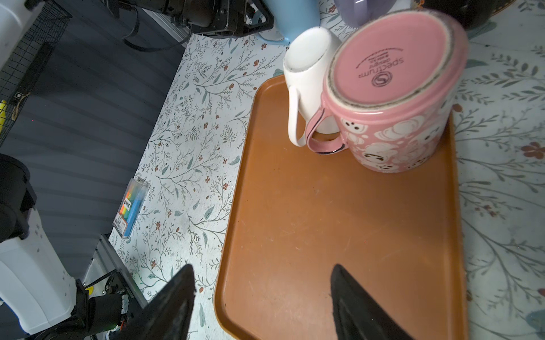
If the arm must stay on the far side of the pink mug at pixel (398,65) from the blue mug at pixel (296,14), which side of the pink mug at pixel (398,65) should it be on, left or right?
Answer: Right.
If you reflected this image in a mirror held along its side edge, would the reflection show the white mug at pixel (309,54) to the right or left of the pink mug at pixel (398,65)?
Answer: Right.
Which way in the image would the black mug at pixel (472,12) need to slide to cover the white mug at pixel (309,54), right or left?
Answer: Left.
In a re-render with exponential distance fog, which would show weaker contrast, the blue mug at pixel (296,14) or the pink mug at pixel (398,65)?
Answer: The blue mug.
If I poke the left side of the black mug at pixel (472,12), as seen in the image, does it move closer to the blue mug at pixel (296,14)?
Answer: No.
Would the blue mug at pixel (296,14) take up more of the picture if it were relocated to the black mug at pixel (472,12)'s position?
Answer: Yes.
